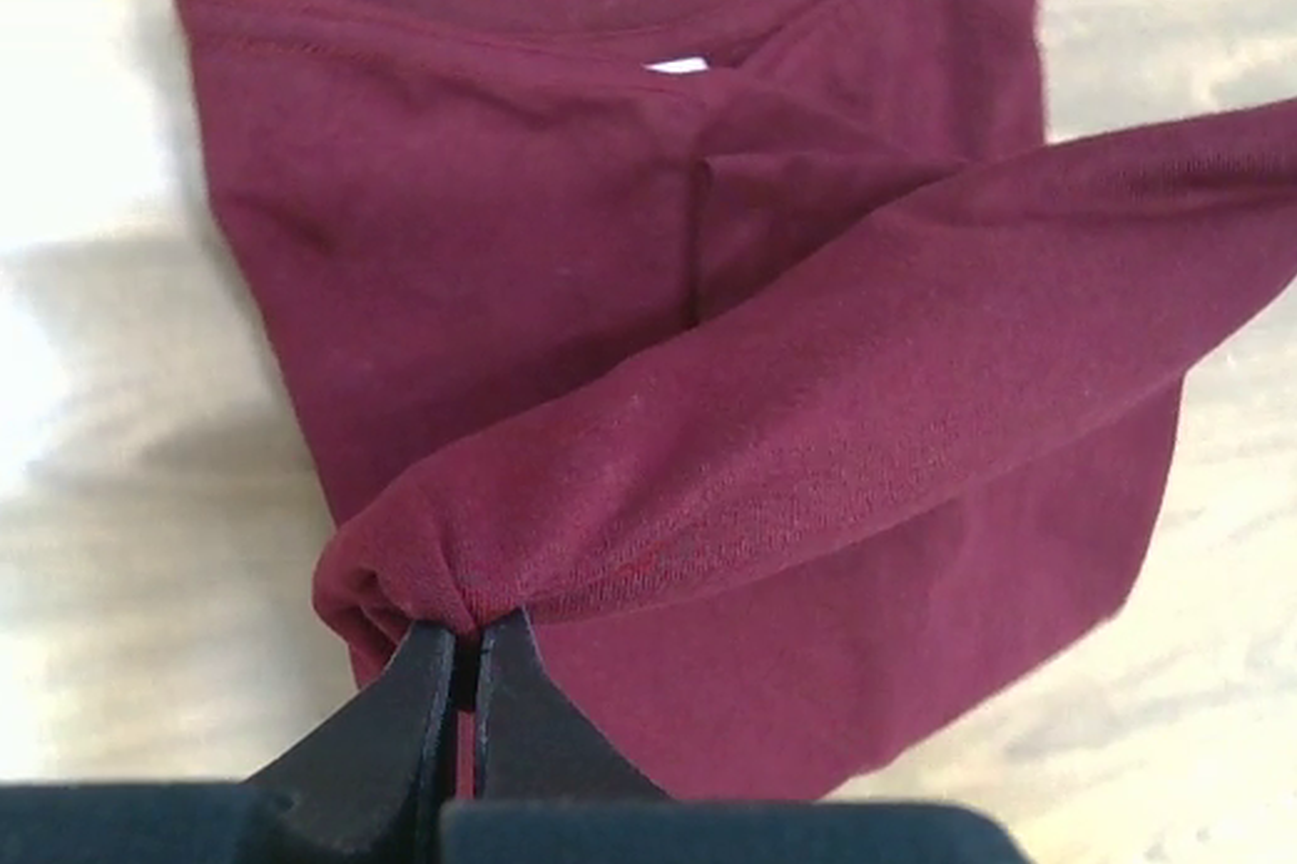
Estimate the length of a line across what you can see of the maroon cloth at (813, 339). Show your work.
Real size ≈ 19.5 cm
Edge pixels: (281, 364), (1246, 319)
Size in the image = √((1246 − 281)² + (364 − 319)²) = 966 px
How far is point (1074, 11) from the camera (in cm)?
29.1
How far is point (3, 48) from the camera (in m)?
0.19
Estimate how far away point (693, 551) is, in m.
0.15
